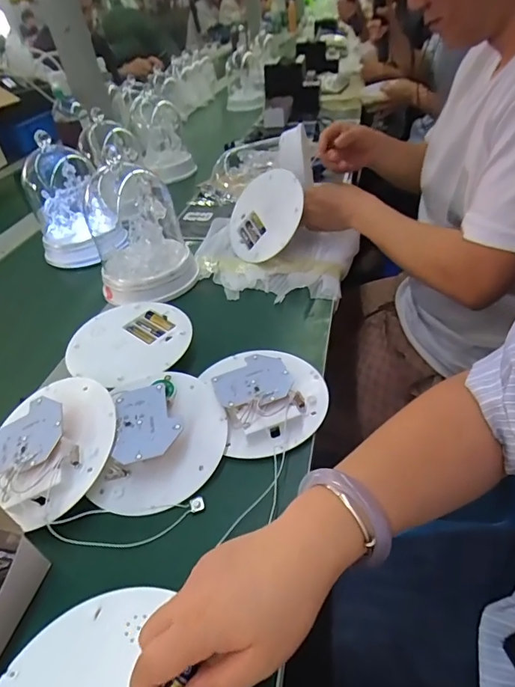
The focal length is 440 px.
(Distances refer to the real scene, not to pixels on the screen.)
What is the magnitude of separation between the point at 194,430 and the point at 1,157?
1170mm

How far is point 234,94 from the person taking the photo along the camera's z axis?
1.411 meters

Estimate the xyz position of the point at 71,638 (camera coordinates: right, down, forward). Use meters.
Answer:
(-0.122, 0.193, 0.285)

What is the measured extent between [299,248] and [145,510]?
45.0 cm

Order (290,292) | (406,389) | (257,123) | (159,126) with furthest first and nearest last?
(257,123)
(159,126)
(406,389)
(290,292)

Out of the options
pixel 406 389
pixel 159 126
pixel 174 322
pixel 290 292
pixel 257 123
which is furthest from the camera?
pixel 257 123

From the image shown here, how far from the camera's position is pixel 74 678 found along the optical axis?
26.7 centimetres

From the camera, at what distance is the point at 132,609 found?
0.304m

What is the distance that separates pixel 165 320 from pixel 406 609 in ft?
1.371

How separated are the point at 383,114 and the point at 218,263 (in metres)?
0.895

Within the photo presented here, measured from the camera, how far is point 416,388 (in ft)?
2.274

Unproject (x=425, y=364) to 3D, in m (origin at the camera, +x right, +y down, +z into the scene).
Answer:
(0.266, 0.033, 0.689)

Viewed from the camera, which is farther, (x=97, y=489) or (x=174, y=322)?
(x=174, y=322)

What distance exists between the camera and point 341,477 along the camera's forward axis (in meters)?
0.288

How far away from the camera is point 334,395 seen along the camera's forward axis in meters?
0.798

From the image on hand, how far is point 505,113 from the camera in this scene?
469mm

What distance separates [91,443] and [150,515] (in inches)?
3.36

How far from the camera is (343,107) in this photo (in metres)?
1.310

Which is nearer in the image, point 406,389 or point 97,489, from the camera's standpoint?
point 97,489

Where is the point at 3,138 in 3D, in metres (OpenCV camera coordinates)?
(-0.743, -0.601, 1.274)

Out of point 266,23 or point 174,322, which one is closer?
point 174,322

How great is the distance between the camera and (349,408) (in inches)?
31.81

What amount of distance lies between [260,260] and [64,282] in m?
0.362
